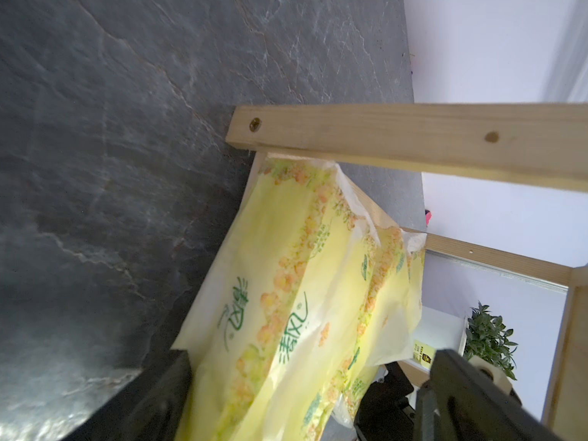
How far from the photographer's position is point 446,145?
7.9 cm

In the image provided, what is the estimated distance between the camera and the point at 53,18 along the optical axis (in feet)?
0.265

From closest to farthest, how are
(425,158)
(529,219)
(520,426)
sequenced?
1. (520,426)
2. (425,158)
3. (529,219)

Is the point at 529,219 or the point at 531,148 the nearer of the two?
the point at 531,148

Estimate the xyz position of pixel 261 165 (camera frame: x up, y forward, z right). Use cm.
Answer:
(2.7, 13.3, -1.6)

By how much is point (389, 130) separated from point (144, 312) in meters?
0.127

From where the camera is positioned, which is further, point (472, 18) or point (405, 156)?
point (472, 18)

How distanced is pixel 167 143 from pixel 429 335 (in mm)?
696

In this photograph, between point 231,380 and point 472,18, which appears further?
point 472,18

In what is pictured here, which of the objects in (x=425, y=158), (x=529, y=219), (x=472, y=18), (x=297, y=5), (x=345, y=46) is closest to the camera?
(x=425, y=158)

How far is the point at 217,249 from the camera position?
0.147 metres

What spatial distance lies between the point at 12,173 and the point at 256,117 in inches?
3.47

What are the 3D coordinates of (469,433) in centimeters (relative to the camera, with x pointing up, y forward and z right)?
(-6.2, 7.8, 5.4)

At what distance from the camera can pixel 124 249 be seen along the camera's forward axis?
11.0 cm

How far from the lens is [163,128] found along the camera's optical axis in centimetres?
11.2

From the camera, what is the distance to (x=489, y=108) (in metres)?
0.074

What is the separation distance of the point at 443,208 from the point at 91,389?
2.370 feet

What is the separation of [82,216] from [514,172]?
14.1 cm

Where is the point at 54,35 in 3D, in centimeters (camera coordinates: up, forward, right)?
(5.3, 8.2, -7.3)

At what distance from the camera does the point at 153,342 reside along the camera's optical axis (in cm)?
12.9

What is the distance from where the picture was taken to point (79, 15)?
0.279ft

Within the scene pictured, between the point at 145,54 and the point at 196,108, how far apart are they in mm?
26

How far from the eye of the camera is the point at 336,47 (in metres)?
0.197
